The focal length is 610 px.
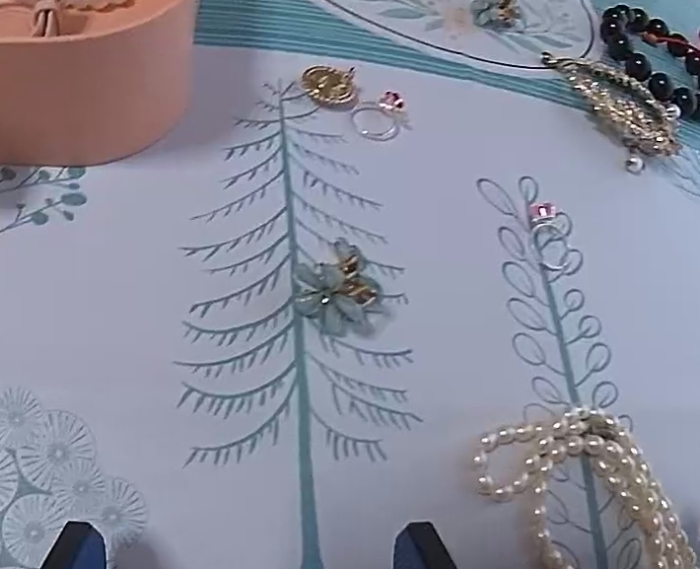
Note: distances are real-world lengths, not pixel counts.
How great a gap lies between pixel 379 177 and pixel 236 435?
0.099 m

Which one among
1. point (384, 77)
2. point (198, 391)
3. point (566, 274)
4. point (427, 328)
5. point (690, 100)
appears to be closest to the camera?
point (198, 391)

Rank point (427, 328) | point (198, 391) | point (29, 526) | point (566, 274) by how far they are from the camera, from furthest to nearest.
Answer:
point (566, 274)
point (427, 328)
point (198, 391)
point (29, 526)

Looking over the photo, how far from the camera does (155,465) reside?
13.5cm

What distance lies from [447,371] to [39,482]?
113mm

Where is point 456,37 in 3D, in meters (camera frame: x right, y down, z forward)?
(0.052, -0.113, 0.260)

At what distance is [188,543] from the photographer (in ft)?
0.421

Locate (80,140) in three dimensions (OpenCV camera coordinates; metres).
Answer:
(-0.078, -0.045, 0.164)

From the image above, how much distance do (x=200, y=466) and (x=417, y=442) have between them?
57 millimetres

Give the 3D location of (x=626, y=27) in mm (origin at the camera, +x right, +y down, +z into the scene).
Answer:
(173, -160, 321)

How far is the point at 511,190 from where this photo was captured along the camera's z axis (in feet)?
0.708

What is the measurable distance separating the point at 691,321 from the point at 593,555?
10.8 centimetres

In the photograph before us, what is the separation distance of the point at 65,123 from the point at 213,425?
0.096 metres

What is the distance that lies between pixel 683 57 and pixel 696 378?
0.249m

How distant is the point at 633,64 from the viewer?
0.940 feet

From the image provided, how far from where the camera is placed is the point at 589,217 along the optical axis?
222 mm

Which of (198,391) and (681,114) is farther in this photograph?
(681,114)

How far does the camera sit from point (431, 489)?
0.151 m

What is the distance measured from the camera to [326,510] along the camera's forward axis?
14.2 centimetres

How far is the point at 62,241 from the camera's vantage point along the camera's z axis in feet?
0.519

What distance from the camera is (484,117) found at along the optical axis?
0.764 feet

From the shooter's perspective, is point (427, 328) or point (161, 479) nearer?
point (161, 479)
